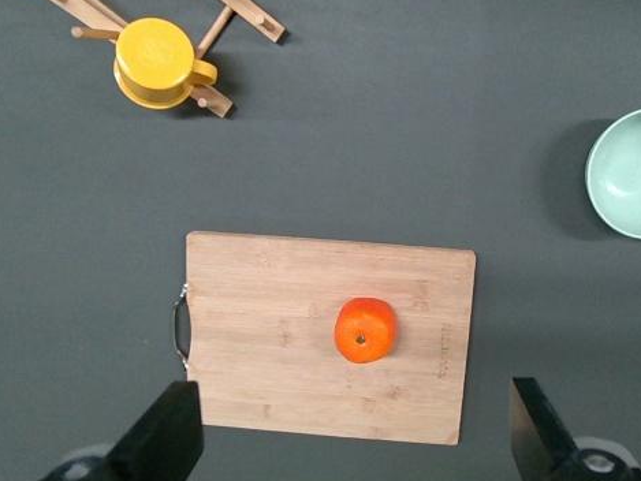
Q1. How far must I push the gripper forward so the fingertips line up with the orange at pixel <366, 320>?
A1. For the fingertips to be even with the orange at pixel <366, 320>, the arm must advance 0.386 m.

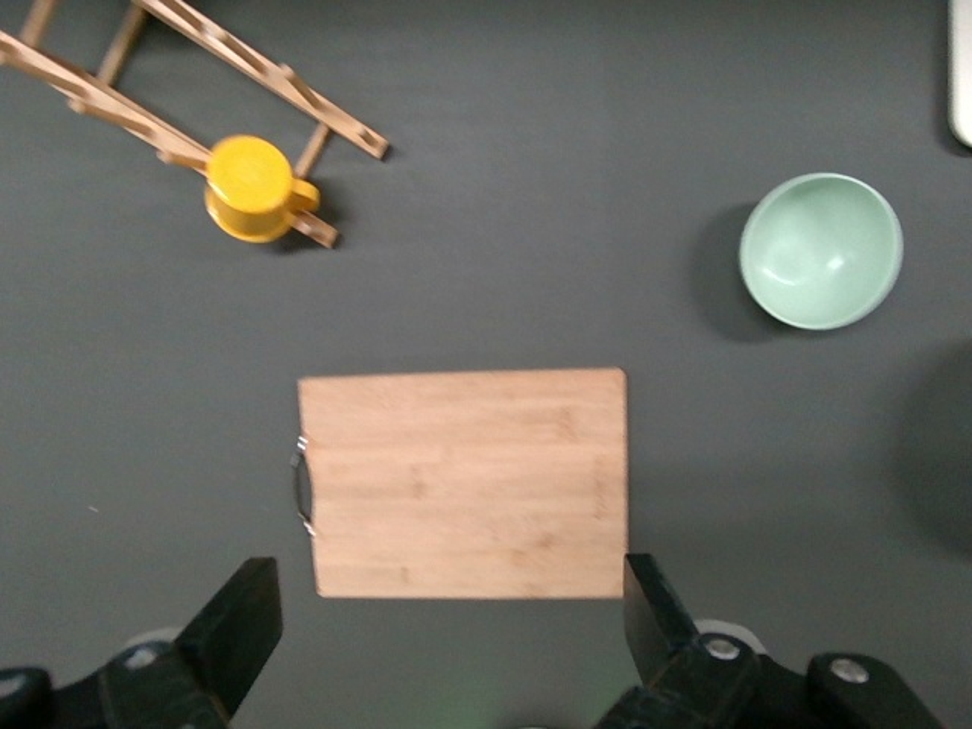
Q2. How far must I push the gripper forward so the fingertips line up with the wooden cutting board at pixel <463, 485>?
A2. For the fingertips to be even with the wooden cutting board at pixel <463, 485>, the arm must advance 0.438 m.

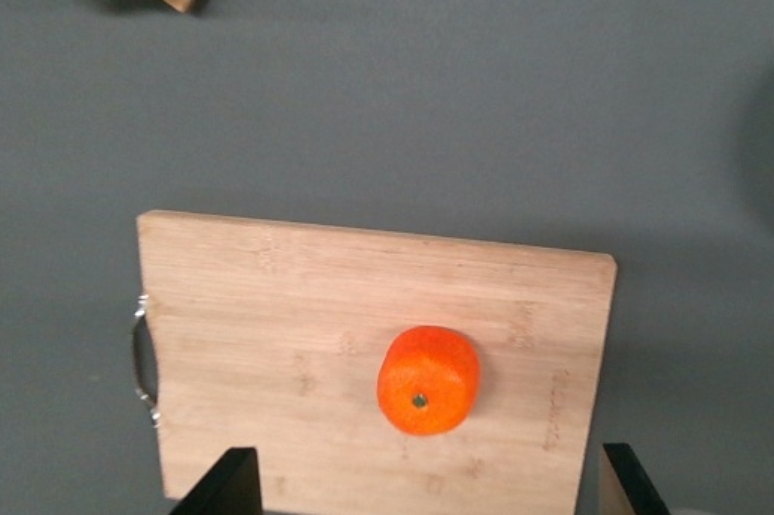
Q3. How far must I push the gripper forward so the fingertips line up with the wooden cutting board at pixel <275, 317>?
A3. For the fingertips to be even with the wooden cutting board at pixel <275, 317>, the arm must advance 0.256 m.

